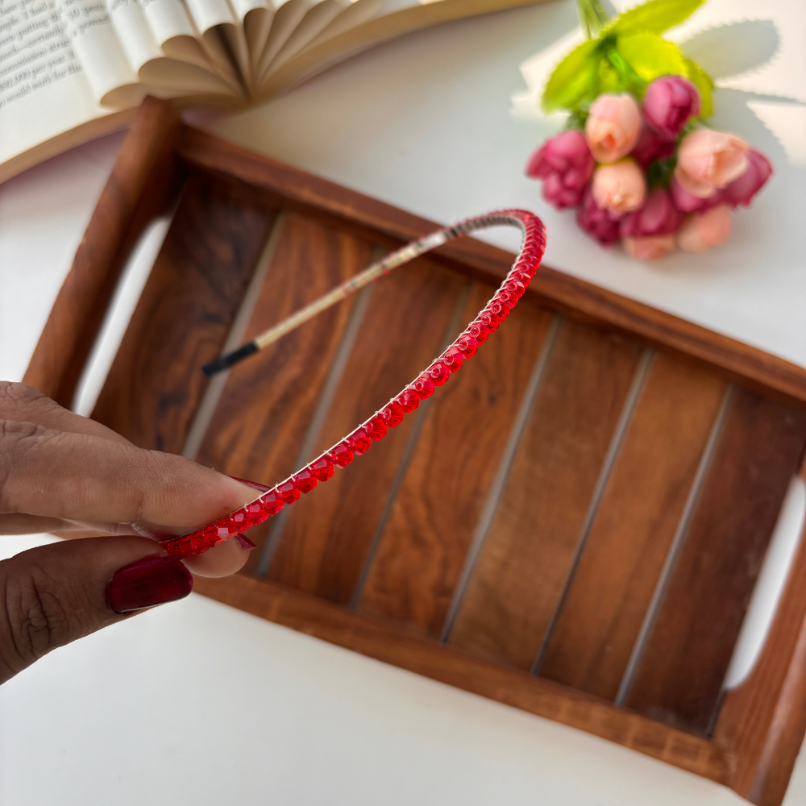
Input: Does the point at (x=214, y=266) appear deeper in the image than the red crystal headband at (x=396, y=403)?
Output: yep
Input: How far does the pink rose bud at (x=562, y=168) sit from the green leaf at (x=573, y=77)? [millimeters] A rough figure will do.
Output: 38
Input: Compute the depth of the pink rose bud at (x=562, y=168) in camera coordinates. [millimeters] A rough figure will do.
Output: 362
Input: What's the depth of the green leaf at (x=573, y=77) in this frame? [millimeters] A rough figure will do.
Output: 373
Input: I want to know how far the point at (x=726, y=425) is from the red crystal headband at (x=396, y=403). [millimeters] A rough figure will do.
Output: 157
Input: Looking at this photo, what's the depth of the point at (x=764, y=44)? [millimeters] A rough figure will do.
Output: 399
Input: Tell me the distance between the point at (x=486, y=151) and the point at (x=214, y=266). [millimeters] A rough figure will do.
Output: 115
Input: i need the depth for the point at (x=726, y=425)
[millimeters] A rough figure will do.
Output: 362
